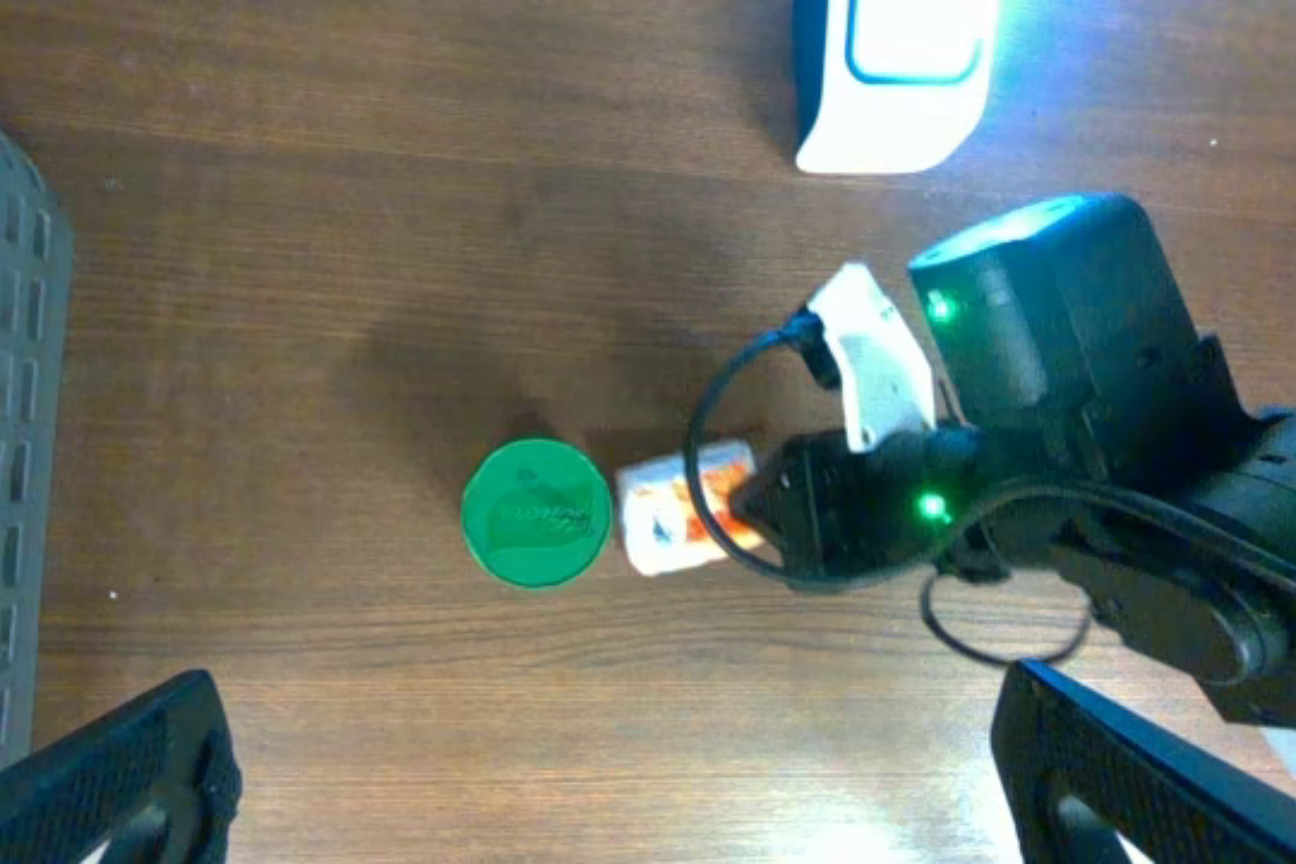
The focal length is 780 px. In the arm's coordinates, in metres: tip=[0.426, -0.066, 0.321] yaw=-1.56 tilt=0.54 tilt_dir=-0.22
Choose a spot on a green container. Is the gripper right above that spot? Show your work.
Green container: at (536, 507)
Spot straight below the gripper: (535, 547)
Gap right in the picture: about 0.000 m
Gap up in the picture: about 0.017 m
Picture right, in the arm's axes = (cos(yaw), sin(yaw)) = (cos(-1.56), sin(-1.56)) = (0.011, -1.000)
Picture up, in the arm's axes = (-sin(yaw), cos(yaw)) = (1.000, 0.011)
Move = gap right * picture right + gap up * picture up = 0.000 * (0.011, -1.000) + 0.017 * (1.000, 0.011) = (0.017, 0.000) m
New position = tip + move = (0.426, -0.066) + (0.017, 0.000) = (0.443, -0.066) m
Length of the move = sqrt(0.017^2 + 0.000^2) = 0.017 m
Lined up (within 0.02 m)? 0.017 < 0.02, so yes
